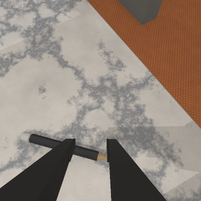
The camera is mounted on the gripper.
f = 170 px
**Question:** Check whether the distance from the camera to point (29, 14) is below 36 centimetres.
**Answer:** yes

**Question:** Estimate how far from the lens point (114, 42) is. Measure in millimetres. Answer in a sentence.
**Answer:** The distance from the camera to point (114, 42) is 236 millimetres.

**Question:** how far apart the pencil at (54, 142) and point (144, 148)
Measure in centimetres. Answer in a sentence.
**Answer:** The Euclidean distance from the pencil at (54, 142) to point (144, 148) measures 9.2 centimetres.

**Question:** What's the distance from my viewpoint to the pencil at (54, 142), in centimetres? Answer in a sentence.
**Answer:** The pencil at (54, 142) has a depth from the camera of 17.3 centimetres.

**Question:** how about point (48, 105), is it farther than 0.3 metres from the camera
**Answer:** no

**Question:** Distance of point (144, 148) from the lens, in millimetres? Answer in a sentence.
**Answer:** Looking through the camera, point (144, 148) is about 180 millimetres away.

